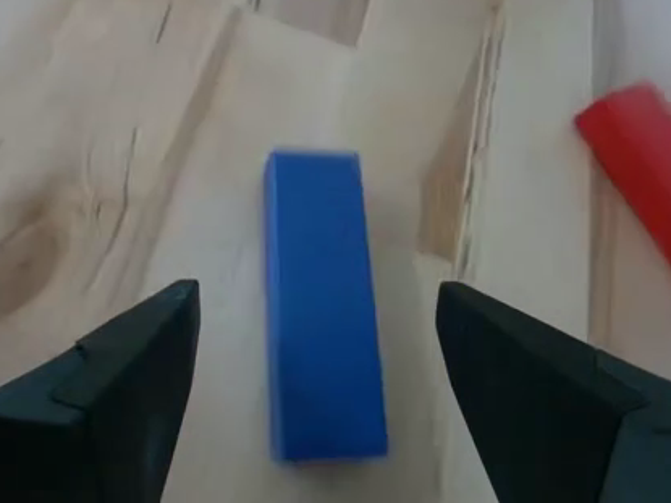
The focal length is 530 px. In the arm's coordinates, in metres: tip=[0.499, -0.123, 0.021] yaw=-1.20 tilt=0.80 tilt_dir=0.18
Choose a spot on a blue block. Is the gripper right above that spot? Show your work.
Blue block: pixel (329, 427)
Where the gripper would land: (308, 327)
Offset right in the image ≈ 0.004 m
Offset up in the image ≈ -0.022 m
Image right, in the arm's axes = (cos(yaw), sin(yaw)) = (cos(-1.20), sin(-1.20)) = (0.362, -0.932)
Image up, in the arm's axes = (-sin(yaw), cos(yaw)) = (0.932, 0.362)
Move = offset right × image right + offset up × image up = 0.004 × (0.362, -0.932) + (-0.022) × (0.932, 0.362) = (-0.019, -0.012) m
Target = tip + move = (0.499, -0.123) + (-0.019, -0.012) = (0.480, -0.135) m
Length of the move = √((-0.019)² + (-0.012)²) = 0.022 m
Lined up (within 0.02 m)? 0.022 ≥ 0.02, so no
